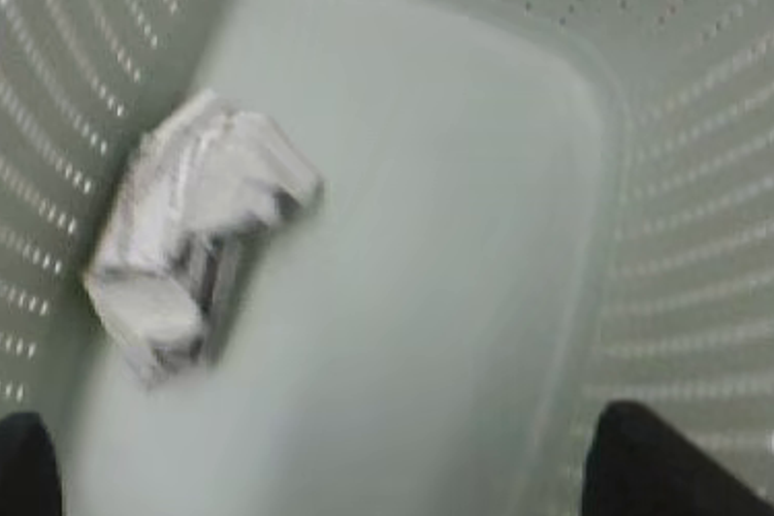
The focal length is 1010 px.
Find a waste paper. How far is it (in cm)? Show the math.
Position in the image: (195, 232)
Opposite edges: (116, 345), (265, 117)
Apparent size = sqrt((265 - 116)**2 + (345 - 117)**2) = 272 px
Actual size ~ 6.6 cm
Depth = focal length * actual size / apparent size = 1010 * 6.6 / 272 = 24.5 cm
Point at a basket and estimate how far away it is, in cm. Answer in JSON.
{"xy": [708, 356], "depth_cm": 19.9}
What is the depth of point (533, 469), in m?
0.247
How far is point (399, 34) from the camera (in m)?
0.263
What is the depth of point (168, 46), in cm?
24.2
